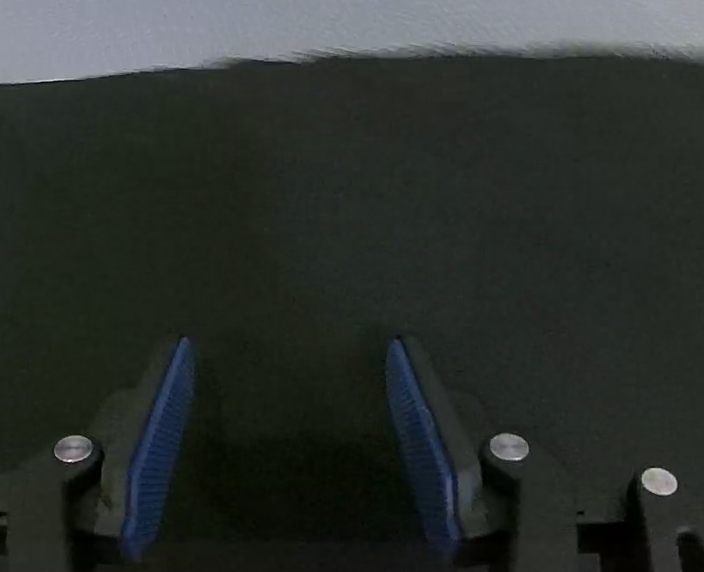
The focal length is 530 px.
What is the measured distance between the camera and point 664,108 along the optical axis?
150mm

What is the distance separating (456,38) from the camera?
0.168m

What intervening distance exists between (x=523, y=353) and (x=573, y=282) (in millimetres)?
24

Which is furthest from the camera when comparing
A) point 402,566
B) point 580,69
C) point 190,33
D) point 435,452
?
point 190,33

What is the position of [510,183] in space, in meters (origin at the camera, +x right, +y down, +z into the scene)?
(0.046, -0.028, 0.145)

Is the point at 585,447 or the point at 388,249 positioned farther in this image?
the point at 388,249

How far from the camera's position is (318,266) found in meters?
0.142

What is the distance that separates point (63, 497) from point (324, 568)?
2.85 inches

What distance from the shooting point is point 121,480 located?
73 mm

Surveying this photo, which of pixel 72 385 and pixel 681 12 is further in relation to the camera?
pixel 681 12

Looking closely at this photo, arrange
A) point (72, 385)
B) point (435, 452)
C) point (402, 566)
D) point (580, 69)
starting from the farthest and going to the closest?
point (580, 69) → point (72, 385) → point (402, 566) → point (435, 452)

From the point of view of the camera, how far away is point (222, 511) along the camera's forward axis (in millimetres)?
122

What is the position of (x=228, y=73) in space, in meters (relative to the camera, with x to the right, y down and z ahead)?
(-0.042, -0.072, 0.167)

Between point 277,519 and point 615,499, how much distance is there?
79mm

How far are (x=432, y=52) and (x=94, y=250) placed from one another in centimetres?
12.8

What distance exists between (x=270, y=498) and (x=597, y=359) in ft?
0.292

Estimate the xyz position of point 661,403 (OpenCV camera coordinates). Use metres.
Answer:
(0.082, 0.033, 0.121)

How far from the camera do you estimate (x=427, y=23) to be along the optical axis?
17.1 centimetres

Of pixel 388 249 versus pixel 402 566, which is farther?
pixel 388 249

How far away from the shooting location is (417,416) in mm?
96

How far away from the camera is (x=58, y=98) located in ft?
0.566

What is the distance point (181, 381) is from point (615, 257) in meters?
0.115

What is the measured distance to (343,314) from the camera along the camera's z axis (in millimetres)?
137
